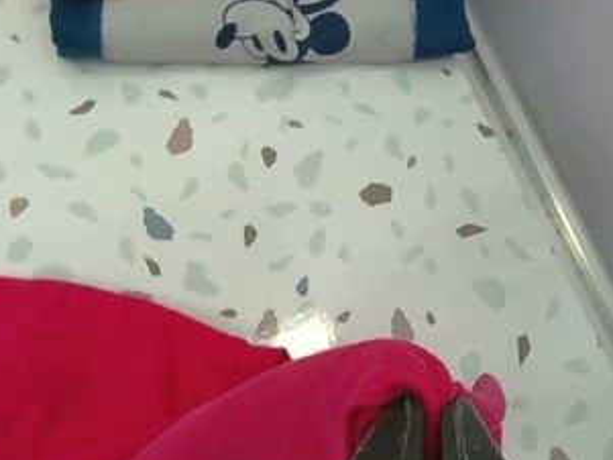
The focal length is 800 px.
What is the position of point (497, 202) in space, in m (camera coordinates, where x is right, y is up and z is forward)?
(0.115, 0.017, 0.477)

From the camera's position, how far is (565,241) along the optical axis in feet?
1.61

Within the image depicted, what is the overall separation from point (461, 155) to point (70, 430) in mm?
265

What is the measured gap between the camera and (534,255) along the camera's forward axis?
0.47 meters

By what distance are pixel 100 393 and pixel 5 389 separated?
0.04 m

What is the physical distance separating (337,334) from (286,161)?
104 millimetres

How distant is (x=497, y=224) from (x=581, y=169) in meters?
0.08

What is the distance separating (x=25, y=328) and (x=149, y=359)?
0.06 m

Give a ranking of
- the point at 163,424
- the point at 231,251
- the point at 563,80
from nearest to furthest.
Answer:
the point at 163,424 → the point at 231,251 → the point at 563,80

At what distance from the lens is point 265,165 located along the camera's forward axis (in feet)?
1.54

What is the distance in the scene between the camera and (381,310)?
44.8 centimetres

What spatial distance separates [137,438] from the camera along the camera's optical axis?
0.41 m

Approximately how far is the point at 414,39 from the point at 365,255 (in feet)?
0.43

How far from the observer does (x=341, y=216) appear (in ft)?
1.52

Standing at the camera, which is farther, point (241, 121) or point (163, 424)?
point (241, 121)

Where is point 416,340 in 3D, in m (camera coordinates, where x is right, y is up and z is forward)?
(0.062, -0.062, 0.444)

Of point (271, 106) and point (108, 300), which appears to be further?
point (271, 106)

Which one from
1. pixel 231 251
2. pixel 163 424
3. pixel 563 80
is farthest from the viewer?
pixel 563 80

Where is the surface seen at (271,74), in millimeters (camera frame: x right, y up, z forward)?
(-18, 90, 490)

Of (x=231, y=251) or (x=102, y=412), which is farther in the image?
(x=231, y=251)

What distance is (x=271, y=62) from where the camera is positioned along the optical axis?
0.48 m

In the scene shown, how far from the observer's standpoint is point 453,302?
0.45 metres

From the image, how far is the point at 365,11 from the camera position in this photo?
0.47 metres
